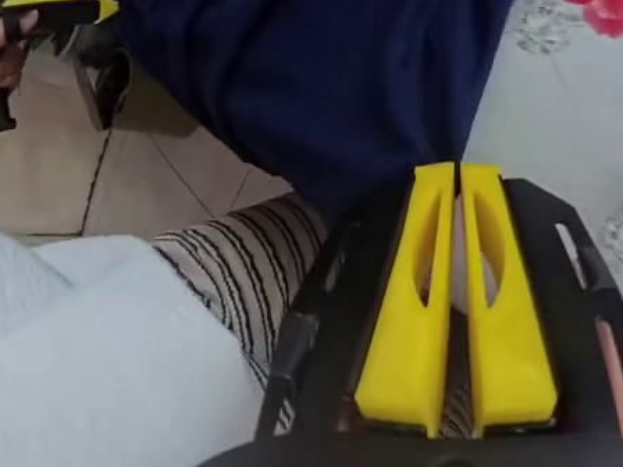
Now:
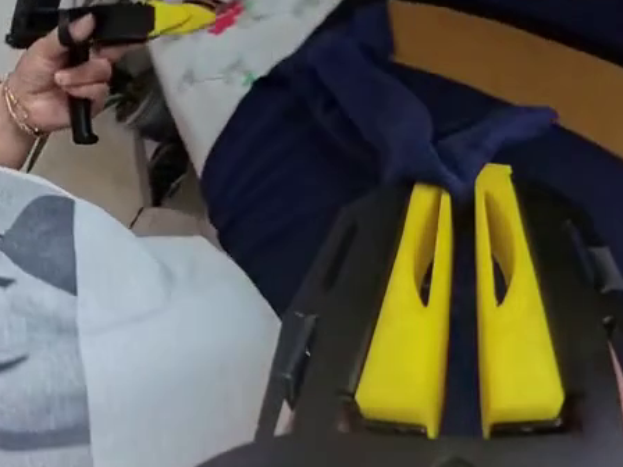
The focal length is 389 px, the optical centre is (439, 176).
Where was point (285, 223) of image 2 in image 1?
out of view
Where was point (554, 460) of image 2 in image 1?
on the gripper
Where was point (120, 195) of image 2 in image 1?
[77, 144]
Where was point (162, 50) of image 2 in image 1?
out of view
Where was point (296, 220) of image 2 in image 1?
out of view
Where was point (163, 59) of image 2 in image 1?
out of view
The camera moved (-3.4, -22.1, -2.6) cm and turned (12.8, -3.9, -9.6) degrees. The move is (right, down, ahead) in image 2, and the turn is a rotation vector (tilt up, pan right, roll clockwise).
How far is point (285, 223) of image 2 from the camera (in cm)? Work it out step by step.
Match in image 1: out of view, so can't triangulate
Depth ≈ 37.8 cm
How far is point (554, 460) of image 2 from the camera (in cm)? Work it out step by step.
Match in image 1: it moves with the camera, so can't triangulate
Depth ≈ 4.5 cm
